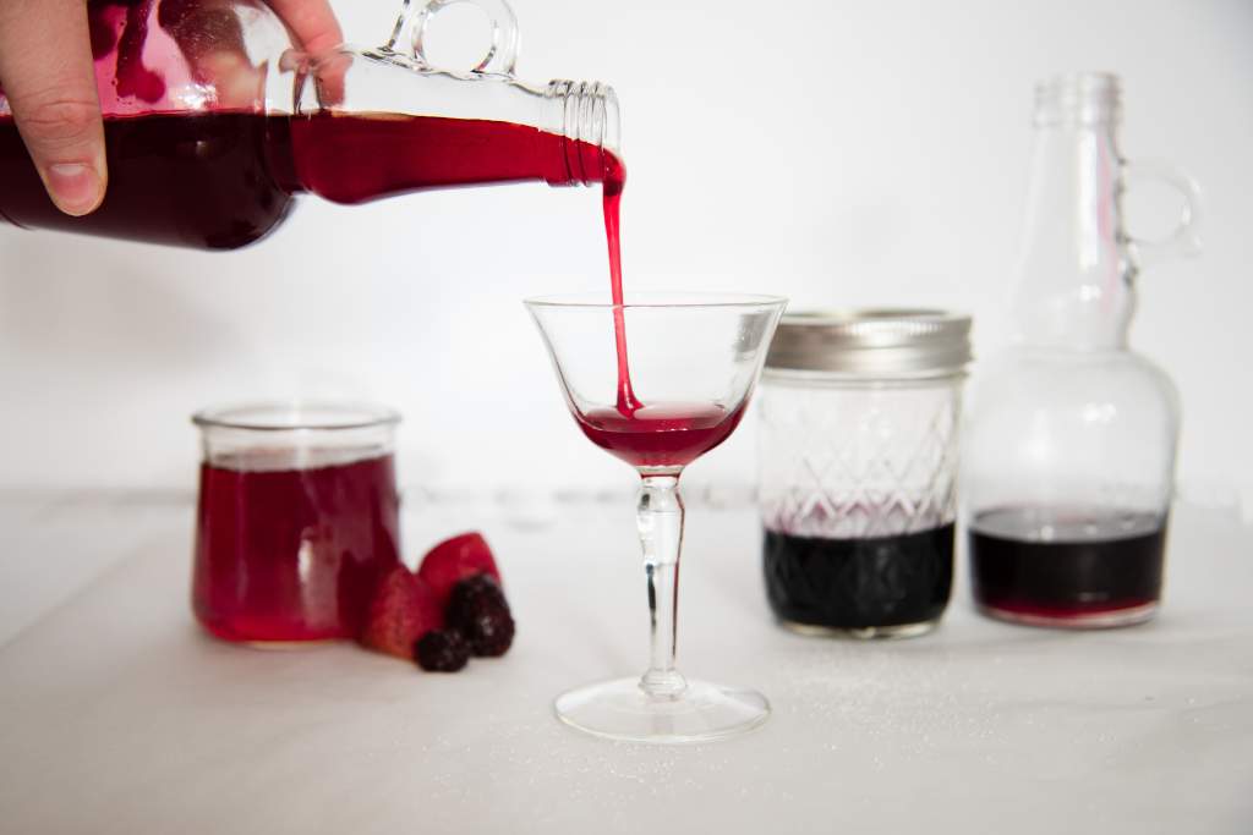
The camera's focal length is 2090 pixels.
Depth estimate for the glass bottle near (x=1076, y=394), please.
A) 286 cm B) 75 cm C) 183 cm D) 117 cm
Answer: B
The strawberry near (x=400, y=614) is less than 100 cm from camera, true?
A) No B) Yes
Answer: B
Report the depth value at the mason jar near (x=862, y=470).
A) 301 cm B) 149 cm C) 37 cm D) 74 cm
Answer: D
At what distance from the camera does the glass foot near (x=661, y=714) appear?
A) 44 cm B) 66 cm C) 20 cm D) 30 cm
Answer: B
